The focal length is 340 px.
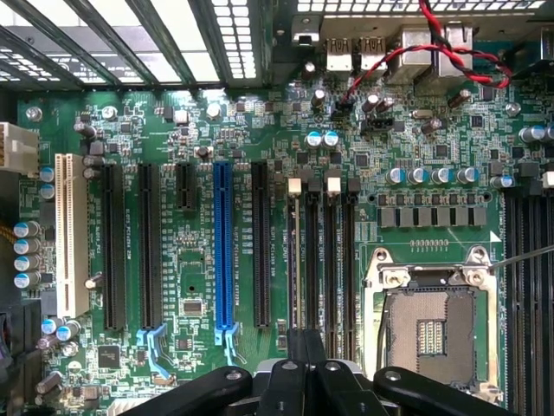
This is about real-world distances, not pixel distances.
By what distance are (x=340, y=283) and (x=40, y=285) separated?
169 millimetres

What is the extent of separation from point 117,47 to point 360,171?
0.440ft

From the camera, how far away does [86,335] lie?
7.49 inches

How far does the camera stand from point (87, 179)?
186 millimetres

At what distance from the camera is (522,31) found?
170 mm

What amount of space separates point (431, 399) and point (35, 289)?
20.4 centimetres

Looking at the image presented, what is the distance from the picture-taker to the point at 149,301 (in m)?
0.185

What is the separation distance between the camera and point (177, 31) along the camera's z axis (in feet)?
0.445

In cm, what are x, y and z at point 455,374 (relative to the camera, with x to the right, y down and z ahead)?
(10.2, 9.3, 19.2)

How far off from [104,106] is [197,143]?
0.186ft

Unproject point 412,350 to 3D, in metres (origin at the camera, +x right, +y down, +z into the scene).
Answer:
(0.077, 0.078, 0.192)

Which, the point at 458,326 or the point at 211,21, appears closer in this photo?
the point at 211,21

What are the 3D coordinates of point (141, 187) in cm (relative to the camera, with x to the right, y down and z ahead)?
(-7.2, -1.3, 18.2)

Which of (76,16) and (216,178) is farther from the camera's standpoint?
(216,178)

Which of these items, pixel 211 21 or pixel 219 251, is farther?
pixel 219 251

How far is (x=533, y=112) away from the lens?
19.4 cm

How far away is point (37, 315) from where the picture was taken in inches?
7.34

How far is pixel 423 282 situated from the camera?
7.60 inches

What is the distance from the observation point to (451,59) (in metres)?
0.092

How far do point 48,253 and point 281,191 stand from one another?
135mm

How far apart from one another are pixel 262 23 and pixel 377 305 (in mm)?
153
